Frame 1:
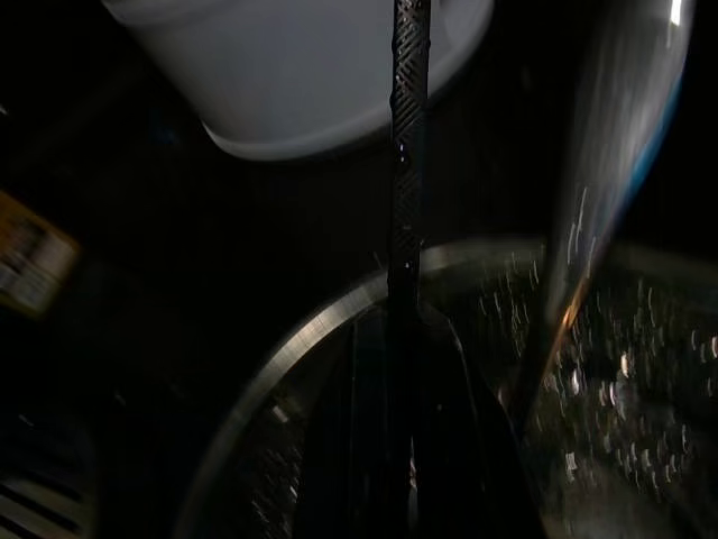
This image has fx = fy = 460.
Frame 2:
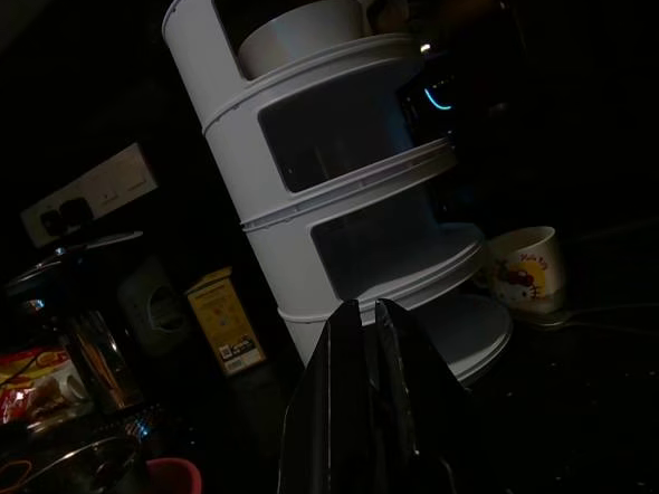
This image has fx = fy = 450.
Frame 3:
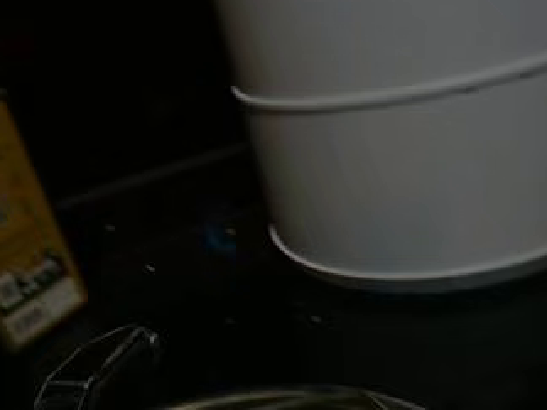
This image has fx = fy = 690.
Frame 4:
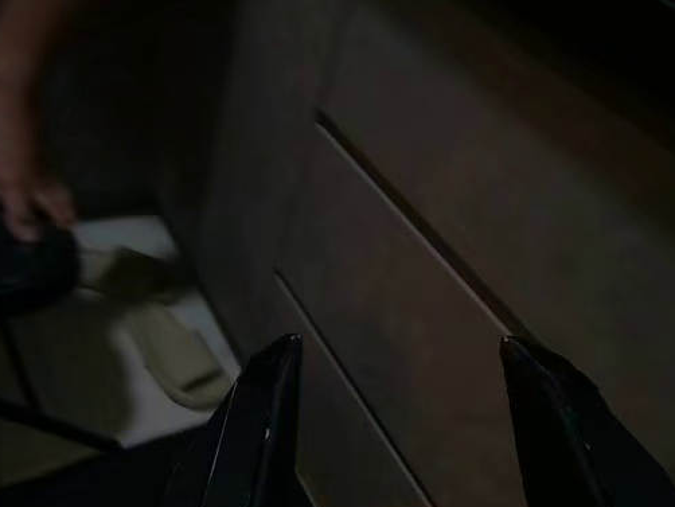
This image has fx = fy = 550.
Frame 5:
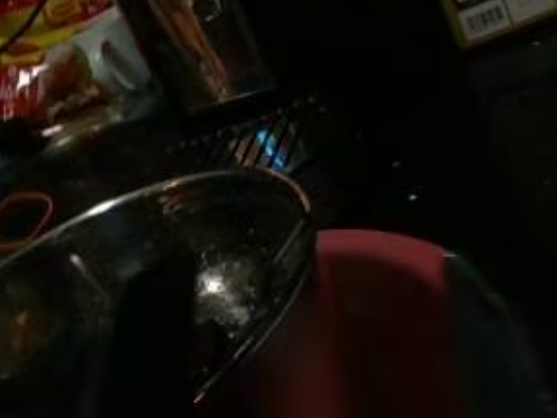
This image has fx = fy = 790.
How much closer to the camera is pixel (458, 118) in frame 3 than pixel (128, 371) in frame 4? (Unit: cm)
59.3 cm
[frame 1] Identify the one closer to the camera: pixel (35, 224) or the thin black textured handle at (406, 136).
The thin black textured handle at (406, 136)
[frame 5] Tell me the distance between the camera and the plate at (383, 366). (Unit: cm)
22.5 cm
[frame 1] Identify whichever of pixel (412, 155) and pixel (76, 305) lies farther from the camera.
Pixel (76, 305)
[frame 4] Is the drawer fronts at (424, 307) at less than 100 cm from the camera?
Yep
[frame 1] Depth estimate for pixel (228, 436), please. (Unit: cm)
13.2 cm
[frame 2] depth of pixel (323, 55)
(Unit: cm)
37.3 cm
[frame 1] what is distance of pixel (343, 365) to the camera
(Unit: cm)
8.0 cm
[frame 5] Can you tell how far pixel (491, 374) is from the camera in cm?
8.8 cm
